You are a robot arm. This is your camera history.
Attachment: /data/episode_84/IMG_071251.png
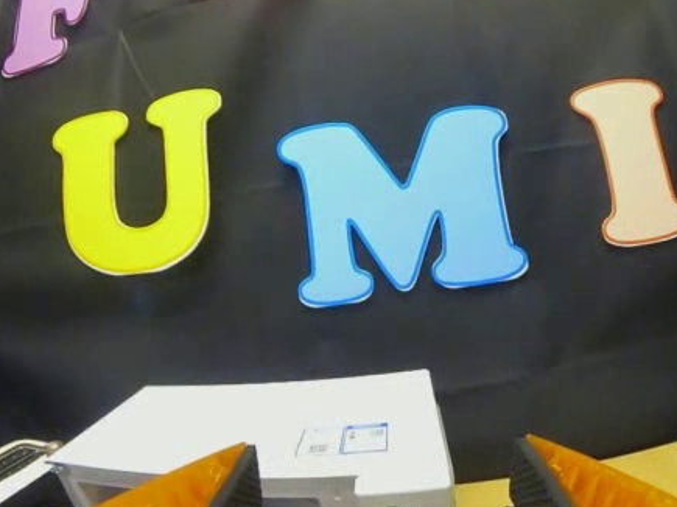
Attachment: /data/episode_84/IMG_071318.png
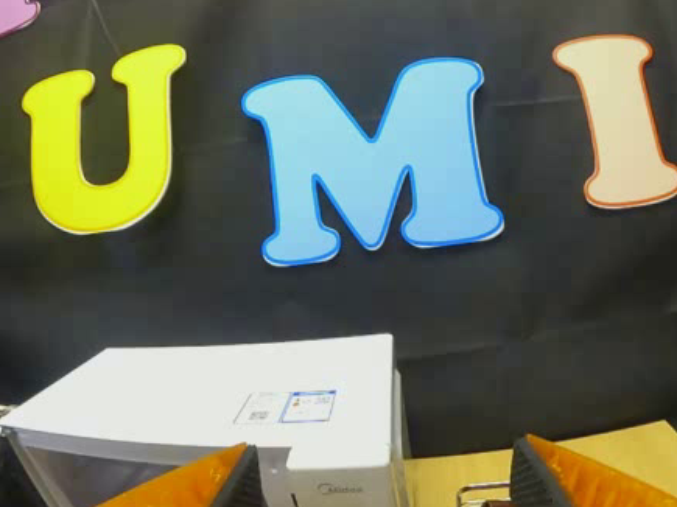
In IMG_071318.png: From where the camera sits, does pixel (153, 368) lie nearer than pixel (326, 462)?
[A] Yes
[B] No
[B] No
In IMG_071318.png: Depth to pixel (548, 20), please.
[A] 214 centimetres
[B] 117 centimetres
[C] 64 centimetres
[C] 64 centimetres
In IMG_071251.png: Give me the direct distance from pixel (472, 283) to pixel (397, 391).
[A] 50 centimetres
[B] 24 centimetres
[B] 24 centimetres
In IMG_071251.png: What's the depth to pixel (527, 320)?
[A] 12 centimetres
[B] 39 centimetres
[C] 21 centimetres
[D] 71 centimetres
[D] 71 centimetres
